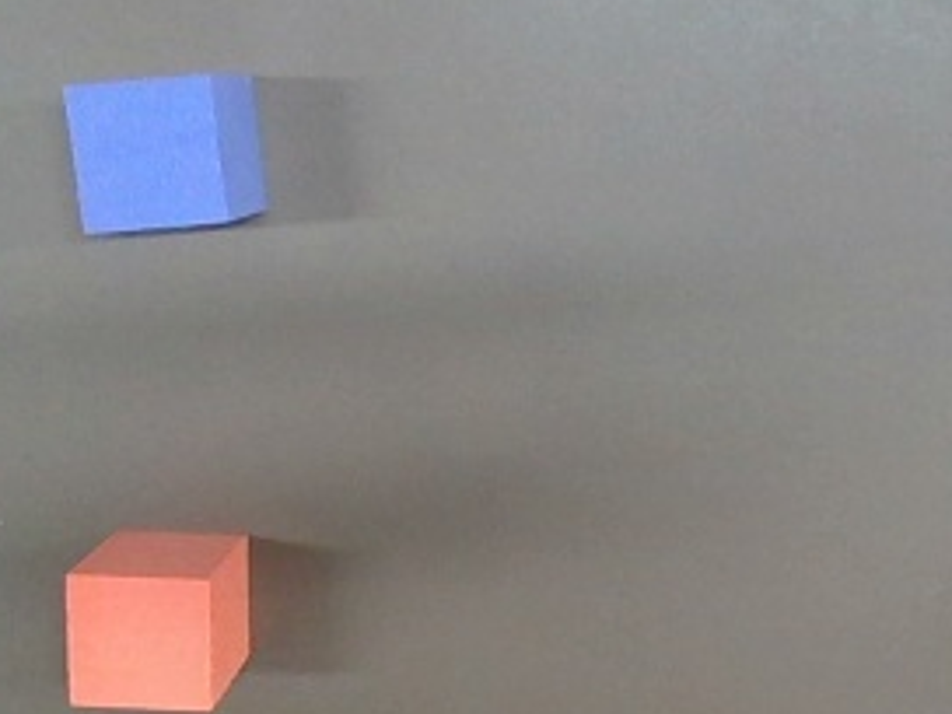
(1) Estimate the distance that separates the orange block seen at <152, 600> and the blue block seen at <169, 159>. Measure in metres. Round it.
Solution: 0.19 metres
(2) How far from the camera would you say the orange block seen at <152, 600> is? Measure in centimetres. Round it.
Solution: 57 centimetres
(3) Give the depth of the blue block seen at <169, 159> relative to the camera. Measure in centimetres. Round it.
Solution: 54 centimetres
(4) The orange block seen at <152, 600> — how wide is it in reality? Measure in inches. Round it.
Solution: 3 inches
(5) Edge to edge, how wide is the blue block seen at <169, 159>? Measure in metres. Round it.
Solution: 0.07 metres
